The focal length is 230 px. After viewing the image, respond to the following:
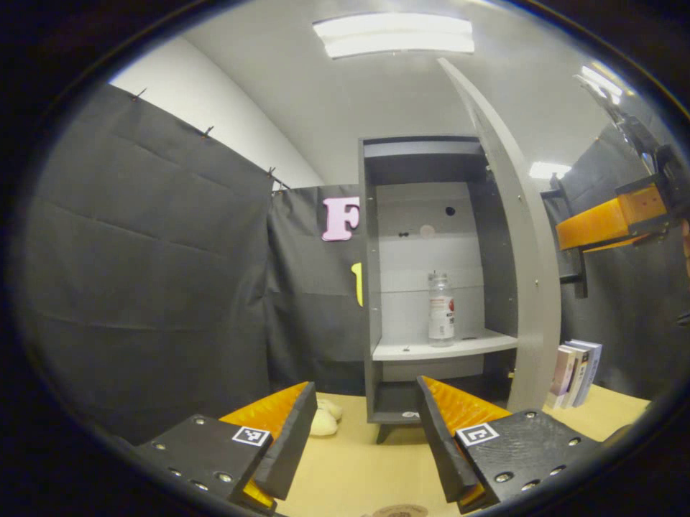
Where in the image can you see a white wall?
(201, 100)

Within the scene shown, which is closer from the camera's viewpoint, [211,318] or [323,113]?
[211,318]

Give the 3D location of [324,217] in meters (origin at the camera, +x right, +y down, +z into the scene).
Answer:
(-0.134, -0.304, 1.461)

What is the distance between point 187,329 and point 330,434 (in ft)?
2.345

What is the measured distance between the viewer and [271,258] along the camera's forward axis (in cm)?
132.6

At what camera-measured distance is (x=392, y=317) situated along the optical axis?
0.758 m

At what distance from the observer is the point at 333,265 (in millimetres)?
1286

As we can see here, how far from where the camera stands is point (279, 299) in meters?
1.207

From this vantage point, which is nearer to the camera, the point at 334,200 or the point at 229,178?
the point at 229,178

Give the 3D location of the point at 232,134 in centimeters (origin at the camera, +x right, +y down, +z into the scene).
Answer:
(-97.0, -118.9, 151.4)

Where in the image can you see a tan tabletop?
(359,467)

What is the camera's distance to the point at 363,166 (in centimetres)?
57.9

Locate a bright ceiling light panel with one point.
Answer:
(395, 34)

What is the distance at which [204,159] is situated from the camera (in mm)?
937

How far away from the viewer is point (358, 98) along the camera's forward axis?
5.901 feet

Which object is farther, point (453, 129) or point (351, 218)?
point (453, 129)

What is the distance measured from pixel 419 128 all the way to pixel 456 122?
46.2 centimetres

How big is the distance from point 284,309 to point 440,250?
85.7 cm

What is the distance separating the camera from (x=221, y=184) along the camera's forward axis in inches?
41.84

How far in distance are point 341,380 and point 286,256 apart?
2.716 feet
